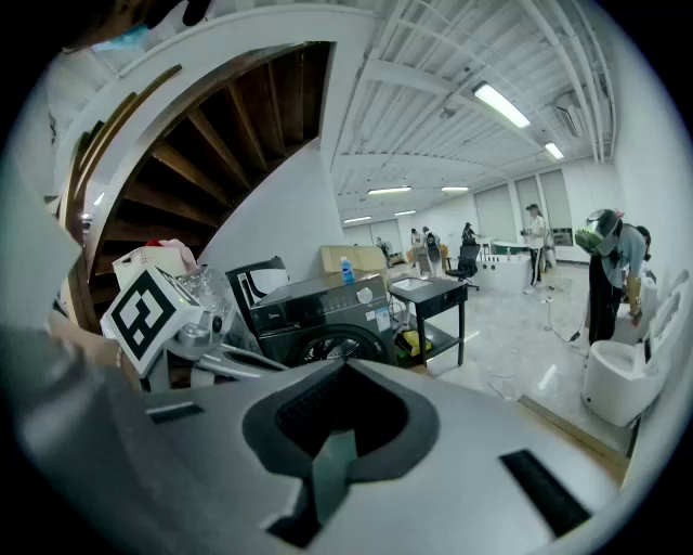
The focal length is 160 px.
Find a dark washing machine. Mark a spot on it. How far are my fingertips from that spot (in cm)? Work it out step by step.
Where the fingertips would meet: at (339, 356), depth ≈ 10.7 cm
Dark washing machine: at (323, 319), depth ≈ 64.0 cm
Ahead = object depth - fingertip depth = 64.0 - 10.7 = 53.3 cm
Right of the fingertips ≈ -9.9 cm
Down from the fingertips ≈ 10.6 cm
Distance = √(ahead² + right² + down²) = √(53.3² + (-9.9)² + 10.6²) = 55.2 cm
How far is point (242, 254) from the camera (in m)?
1.558
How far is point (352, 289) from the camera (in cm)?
65.1
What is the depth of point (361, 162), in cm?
247.9
